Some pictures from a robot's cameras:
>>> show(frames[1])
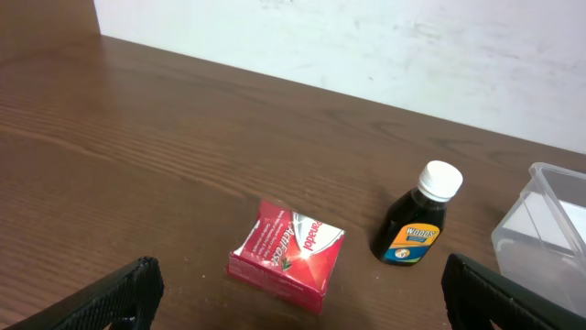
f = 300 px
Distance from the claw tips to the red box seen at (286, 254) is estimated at 16 cm.
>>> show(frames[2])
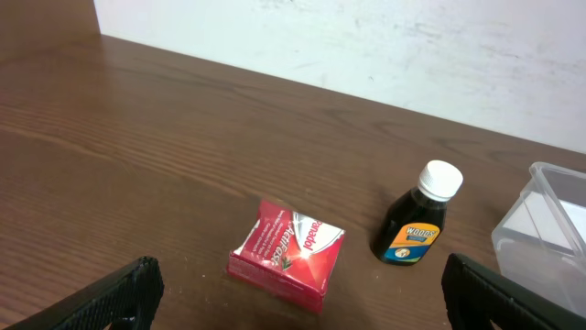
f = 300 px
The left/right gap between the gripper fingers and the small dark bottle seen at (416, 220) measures 11 cm to the right.
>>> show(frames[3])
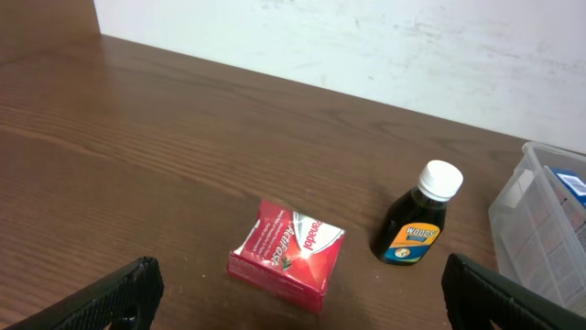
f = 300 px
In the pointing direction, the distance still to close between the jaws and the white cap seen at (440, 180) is 13 cm.
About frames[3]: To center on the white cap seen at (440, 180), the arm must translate right.
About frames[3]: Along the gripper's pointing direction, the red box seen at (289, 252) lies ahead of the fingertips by 12 cm.
